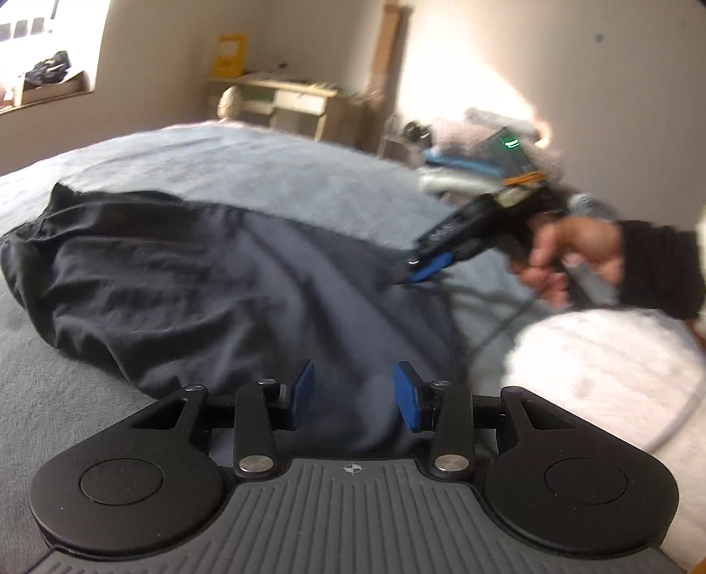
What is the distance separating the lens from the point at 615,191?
129.1 centimetres

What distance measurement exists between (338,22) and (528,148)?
157.6 cm

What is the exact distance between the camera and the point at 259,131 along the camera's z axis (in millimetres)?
924

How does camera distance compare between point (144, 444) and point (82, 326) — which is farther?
point (82, 326)

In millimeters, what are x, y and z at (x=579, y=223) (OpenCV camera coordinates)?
(205, -60, 245)

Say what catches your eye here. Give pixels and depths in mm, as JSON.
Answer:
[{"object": "white fleece sleeve", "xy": [596, 367], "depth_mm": 192}, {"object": "desk", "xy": [287, 102], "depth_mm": 1366}, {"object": "blue-grey bed cover", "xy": [243, 164], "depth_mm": 609}, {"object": "dark grey garment", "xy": [199, 274], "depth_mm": 267}]

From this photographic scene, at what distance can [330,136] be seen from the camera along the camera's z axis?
1.484 meters

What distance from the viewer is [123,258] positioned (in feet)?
0.773

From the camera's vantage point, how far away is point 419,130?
1471 millimetres

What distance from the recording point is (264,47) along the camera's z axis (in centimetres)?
157.5

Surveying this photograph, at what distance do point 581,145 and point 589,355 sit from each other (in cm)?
165.4

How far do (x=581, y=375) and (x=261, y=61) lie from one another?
2.151 metres

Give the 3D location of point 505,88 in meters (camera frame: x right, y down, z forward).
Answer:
(0.767, -1.020, 1.318)

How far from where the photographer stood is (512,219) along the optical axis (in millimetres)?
264

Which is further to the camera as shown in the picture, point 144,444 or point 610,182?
point 610,182

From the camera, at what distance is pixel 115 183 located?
0.427 meters

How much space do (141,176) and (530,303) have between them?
64.3 cm

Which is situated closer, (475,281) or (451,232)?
(451,232)
